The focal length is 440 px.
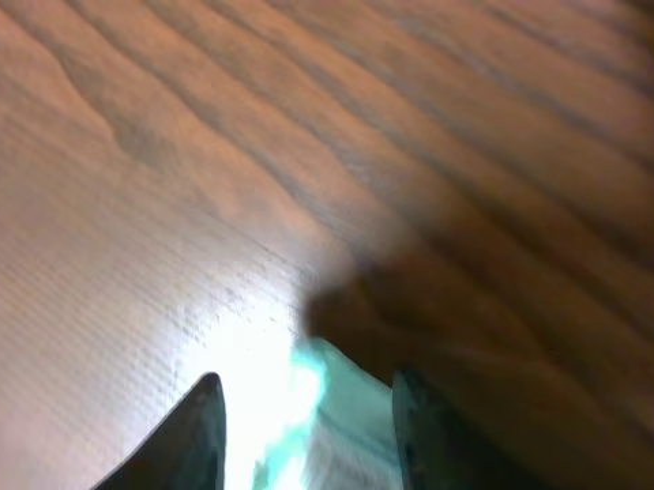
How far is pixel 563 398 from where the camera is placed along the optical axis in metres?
0.106

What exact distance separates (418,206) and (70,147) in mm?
104

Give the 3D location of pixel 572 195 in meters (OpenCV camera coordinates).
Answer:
(0.054, -0.011, 0.102)

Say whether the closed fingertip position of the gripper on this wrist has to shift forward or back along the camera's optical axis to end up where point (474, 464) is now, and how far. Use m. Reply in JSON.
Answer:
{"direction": "back", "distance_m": 0.032}

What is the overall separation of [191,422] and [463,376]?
2.68 inches

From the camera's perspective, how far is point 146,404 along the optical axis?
0.426 ft

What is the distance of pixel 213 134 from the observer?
118 mm

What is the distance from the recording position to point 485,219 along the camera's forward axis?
10.6cm

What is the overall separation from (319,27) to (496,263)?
0.072m

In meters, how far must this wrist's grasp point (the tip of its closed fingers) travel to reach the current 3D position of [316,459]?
0.034

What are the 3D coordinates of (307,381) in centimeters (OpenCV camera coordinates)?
(-0.5, 3.7, 11.8)

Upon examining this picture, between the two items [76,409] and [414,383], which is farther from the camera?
[76,409]

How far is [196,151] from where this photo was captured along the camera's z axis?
120mm

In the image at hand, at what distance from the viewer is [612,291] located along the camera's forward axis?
4.03 inches

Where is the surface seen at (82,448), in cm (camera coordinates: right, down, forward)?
(-7.9, 6.6, 13.7)

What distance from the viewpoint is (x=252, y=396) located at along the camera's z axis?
0.401 feet

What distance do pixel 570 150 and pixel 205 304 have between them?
0.323ft

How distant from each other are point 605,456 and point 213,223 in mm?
111

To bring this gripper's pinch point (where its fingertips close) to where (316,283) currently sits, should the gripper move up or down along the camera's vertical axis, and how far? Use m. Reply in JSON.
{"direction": "up", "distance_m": 0.024}

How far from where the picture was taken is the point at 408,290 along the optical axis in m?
0.111

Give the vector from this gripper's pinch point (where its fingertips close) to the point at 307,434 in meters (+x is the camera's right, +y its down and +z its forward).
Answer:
(0.002, 0.017, 0.024)

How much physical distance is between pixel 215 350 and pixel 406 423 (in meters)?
0.066

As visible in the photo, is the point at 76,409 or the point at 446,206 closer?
the point at 446,206

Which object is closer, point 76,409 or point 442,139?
point 442,139

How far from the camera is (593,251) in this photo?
0.102 metres
